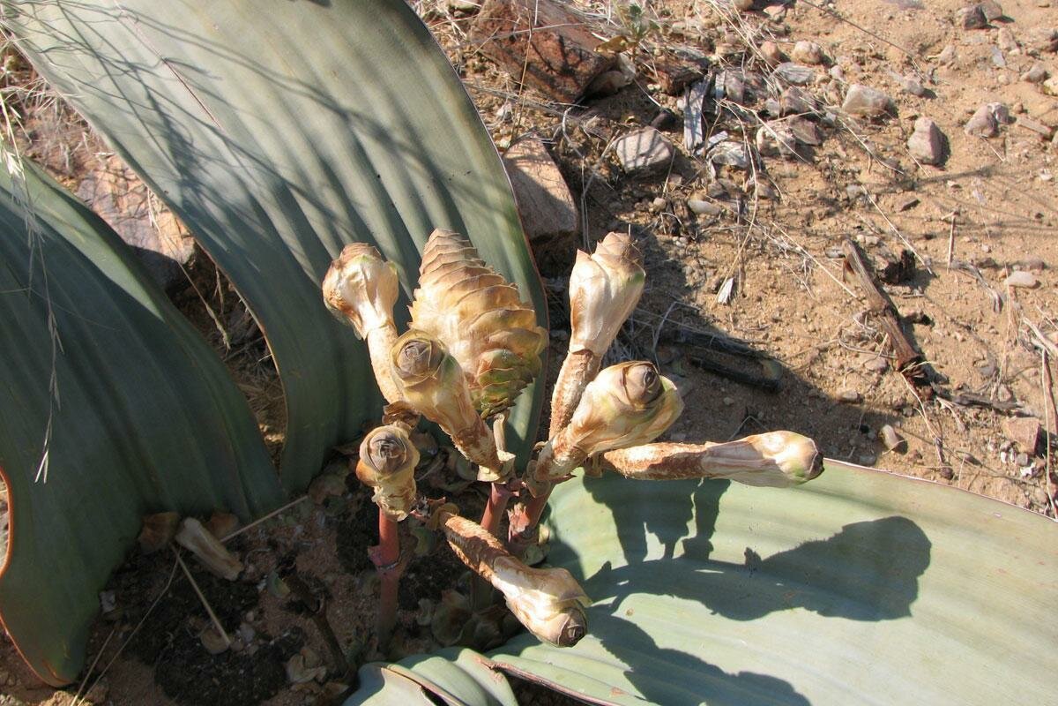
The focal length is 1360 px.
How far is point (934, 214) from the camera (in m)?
0.72
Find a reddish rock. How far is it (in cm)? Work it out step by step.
Pixel: (540, 191)
Opposite edges: (518, 141), (559, 236)
Apparent size = √((559 − 518)² + (236 − 141)²) = 103 px
True size ≈ 4.9 cm
Distance from the camera = focal length × true size ÷ apparent size = 1360 × 4.9 ÷ 103 = 64.7 cm
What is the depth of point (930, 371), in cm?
65.6
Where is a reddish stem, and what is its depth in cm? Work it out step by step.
Pixel: (387, 576)
Opposite edges: (383, 651), (387, 515)
Apparent size = √((387 − 383)² + (651 − 515)²) = 136 px
True size ≈ 4.6 cm
Distance from the camera = focal length × true size ÷ apparent size = 1360 × 4.6 ÷ 136 = 46.0 cm
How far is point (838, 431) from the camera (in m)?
0.63
